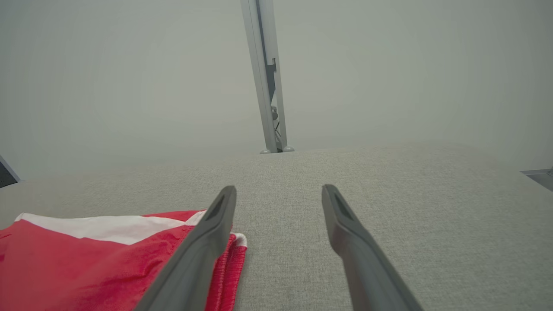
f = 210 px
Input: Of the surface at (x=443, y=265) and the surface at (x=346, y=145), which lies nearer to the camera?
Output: the surface at (x=443, y=265)
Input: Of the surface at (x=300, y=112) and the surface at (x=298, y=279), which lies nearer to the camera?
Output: the surface at (x=298, y=279)
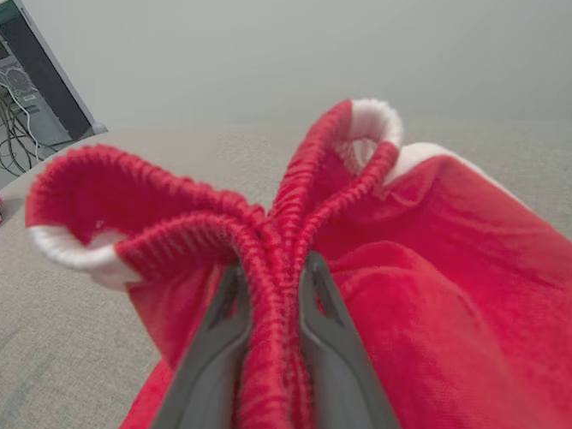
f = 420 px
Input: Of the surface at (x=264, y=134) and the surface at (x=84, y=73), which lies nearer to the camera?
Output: the surface at (x=264, y=134)
